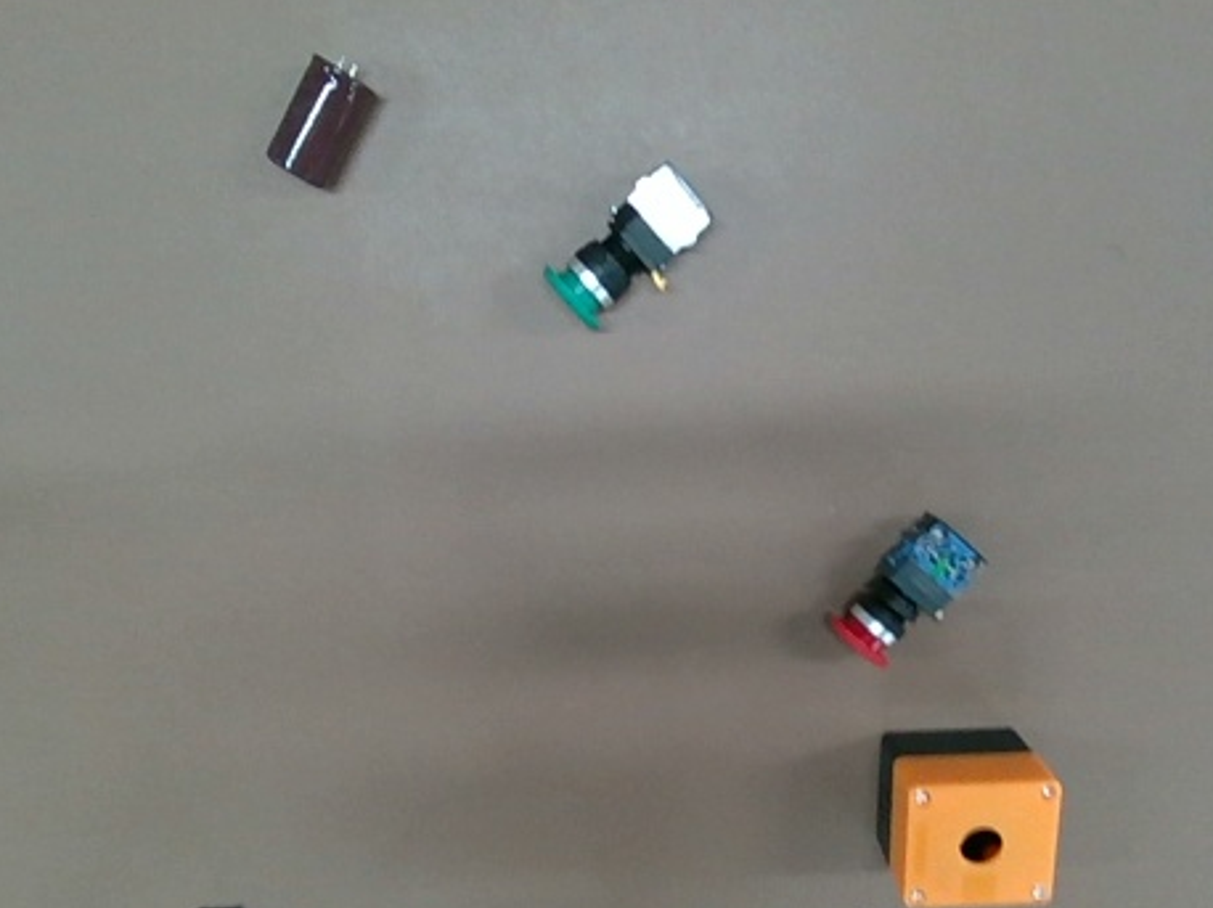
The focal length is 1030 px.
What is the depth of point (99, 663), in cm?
56.1
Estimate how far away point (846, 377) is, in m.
0.514
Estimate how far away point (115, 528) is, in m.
0.539
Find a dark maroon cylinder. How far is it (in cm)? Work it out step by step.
Location: (329, 115)
Edges: (296, 176), (351, 67)
Apparent span = sqrt((351 - 296)^2 + (176 - 67)^2) = 122 px
True span: about 5.4 cm
Distance = focal length * true span / apparent span = 1030 * 5.4 / 122 = 45.6 cm
